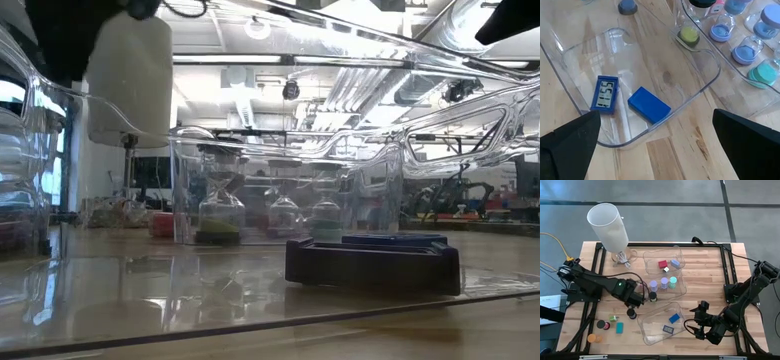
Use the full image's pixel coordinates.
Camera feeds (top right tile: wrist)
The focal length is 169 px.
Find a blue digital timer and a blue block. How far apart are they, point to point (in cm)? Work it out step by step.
Blue digital timer: pixel (606, 93), depth ≈ 26.9 cm
Blue block: pixel (649, 103), depth ≈ 26.1 cm
Difference in the image plane ≈ 6.9 cm
Depth difference = 26.9 - 26.1 = 0.8 cm
Distance = √(difference in the image plane² + depth difference²) = √(6.9² + 0.8²) = 6.9 cm
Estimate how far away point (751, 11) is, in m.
0.40
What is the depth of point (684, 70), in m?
0.32
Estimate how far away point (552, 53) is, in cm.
32.6
